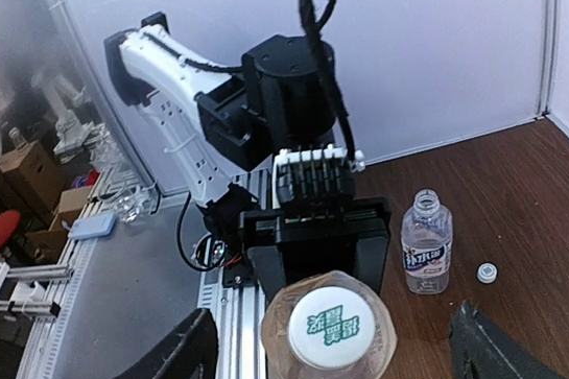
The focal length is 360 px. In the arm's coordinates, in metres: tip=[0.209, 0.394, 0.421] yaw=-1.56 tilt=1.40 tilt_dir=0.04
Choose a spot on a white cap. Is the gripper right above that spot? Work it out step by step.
White cap: pixel (331, 322)
Where the gripper would land: (349, 361)
Gap right in the image ≈ -0.005 m
Gap up in the image ≈ 0.013 m
Image right, in the arm's axes = (cos(yaw), sin(yaw)) = (cos(-1.56), sin(-1.56)) = (0.011, -1.000)
Image up, in the arm's axes = (-sin(yaw), cos(yaw)) = (1.000, 0.011)
Move = gap right * image right + gap up * image up = -0.005 * (0.011, -1.000) + 0.013 * (1.000, 0.011) = (0.013, 0.005) m
Target = tip + move = (0.209, 0.394) + (0.013, 0.005) = (0.222, 0.399) m
Distance to move = sqrt(0.013^2 + 0.005^2) = 0.014 m
Lined up (within 0.02 m)? 0.014 < 0.02, so yes
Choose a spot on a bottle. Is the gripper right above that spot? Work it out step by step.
Bottle: pixel (426, 235)
Where the gripper would land: (349, 361)
Gap right in the image ≈ 0.071 m
Gap up in the image ≈ 0.231 m
Image right, in the arm's axes = (cos(yaw), sin(yaw)) = (cos(-1.56), sin(-1.56)) = (0.011, -1.000)
Image up, in the arm's axes = (-sin(yaw), cos(yaw)) = (1.000, 0.011)
Move = gap right * image right + gap up * image up = 0.071 * (0.011, -1.000) + 0.231 * (1.000, 0.011) = (0.232, -0.068) m
Target = tip + move = (0.209, 0.394) + (0.232, -0.068) = (0.441, 0.326) m
Distance to move = sqrt(0.232^2 + (-0.068)^2) = 0.242 m
Lined up (within 0.02 m)? 0.242 >= 0.02, so no
